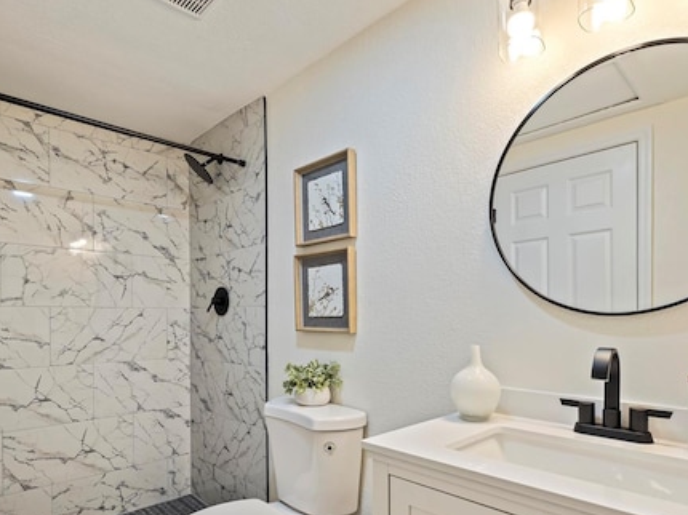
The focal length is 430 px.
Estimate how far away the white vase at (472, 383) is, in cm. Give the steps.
Opposite edges: (475, 344), (475, 422)
Actual span ≈ 22.0 cm
Span in pixels = 422 − 344 = 78 px
Depth = focal length × actual span / span in pixels = 430 × 22.0 / 78 = 121.3 cm
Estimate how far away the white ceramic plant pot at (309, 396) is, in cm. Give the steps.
Opposite edges: (292, 398), (332, 396)
Actual span ≈ 15.9 cm
Span in pixels = √((332 − 292)² + (398 − 396)²) = 40 px
Depth = focal length × actual span / span in pixels = 430 × 15.9 / 40 = 170.9 cm
